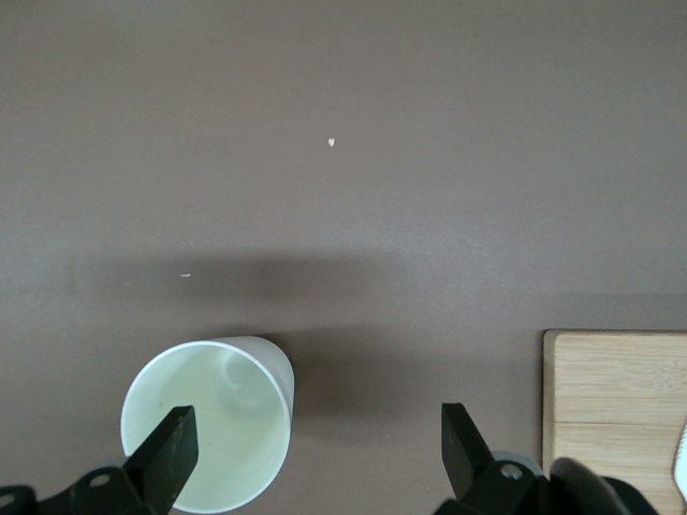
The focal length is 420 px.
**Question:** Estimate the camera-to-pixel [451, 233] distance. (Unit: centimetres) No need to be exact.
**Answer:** The depth is 27 cm.

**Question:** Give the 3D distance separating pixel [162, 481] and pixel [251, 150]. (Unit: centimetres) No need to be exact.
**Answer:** Roughly 20 cm.

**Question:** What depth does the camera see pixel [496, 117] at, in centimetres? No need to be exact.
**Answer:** The depth is 27 cm.

